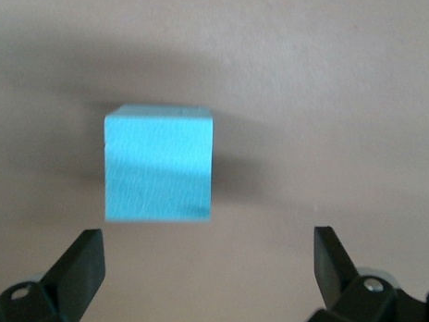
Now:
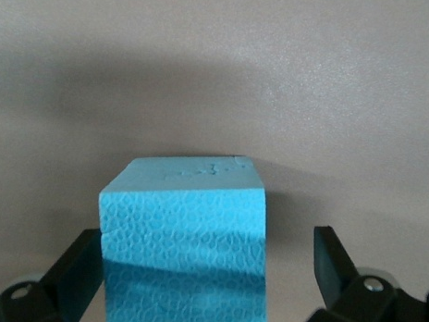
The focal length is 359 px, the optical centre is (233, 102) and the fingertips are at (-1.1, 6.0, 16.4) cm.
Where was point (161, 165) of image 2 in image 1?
[144, 108]
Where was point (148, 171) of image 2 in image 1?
[136, 110]
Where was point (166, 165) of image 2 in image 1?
[148, 108]
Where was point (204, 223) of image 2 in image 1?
[177, 138]
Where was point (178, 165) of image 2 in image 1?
[156, 109]
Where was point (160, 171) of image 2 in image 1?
[143, 111]
